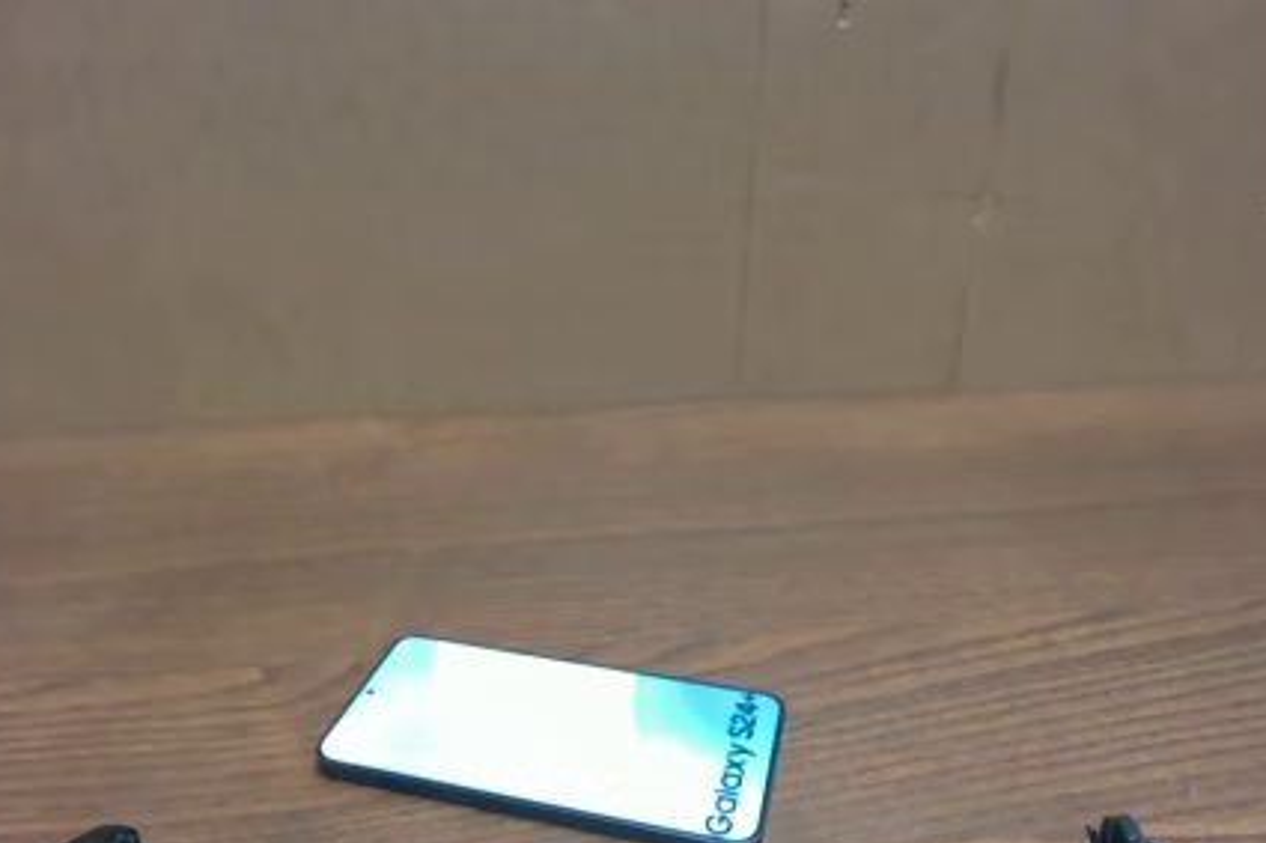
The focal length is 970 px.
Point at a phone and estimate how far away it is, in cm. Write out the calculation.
Location: (555, 743)
Edge pixels: (351, 697), (772, 781)
Apparent span = √((772 - 351)² + (781 - 697)²) = 429 px
Actual span ≈ 15.9 cm
Distance from the camera = focal length × actual span / apparent span = 970 × 15.9 / 429 = 36.0 cm
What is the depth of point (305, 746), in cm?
35.6
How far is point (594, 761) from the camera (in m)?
0.34
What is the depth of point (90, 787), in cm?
33.8
